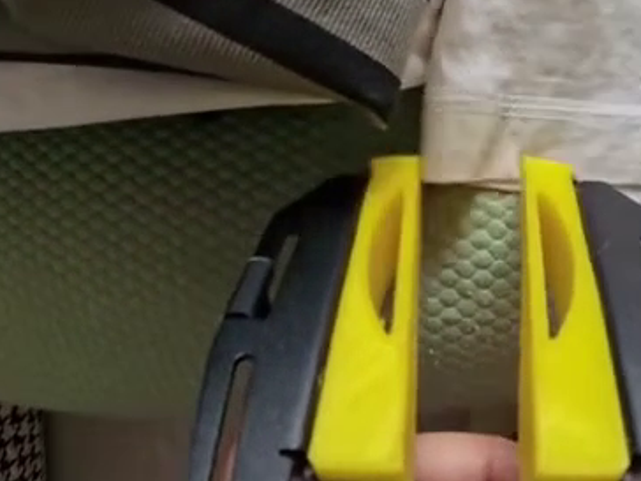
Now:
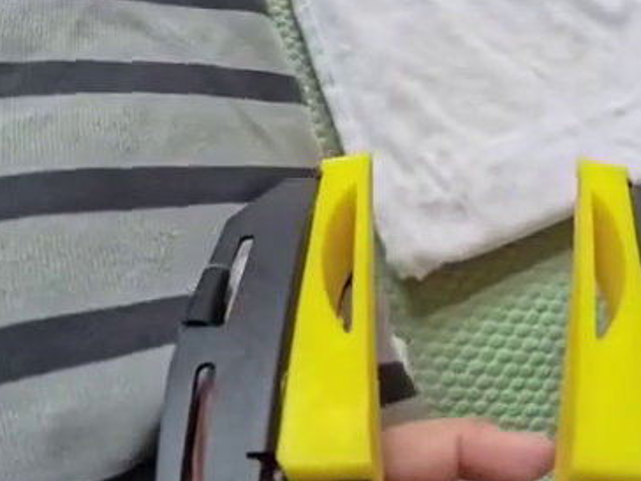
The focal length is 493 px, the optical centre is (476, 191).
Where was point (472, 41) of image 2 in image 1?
out of view
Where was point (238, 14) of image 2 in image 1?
out of view
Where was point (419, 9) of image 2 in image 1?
out of view
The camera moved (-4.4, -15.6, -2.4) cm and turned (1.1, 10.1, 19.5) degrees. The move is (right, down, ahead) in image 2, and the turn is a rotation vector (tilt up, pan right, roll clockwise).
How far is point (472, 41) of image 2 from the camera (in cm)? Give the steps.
Match in image 1: out of view, so can't triangulate
Estimated depth ≈ 29.2 cm
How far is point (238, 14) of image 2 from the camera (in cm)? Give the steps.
Match in image 1: out of view, so can't triangulate
Estimated depth ≈ 17.4 cm
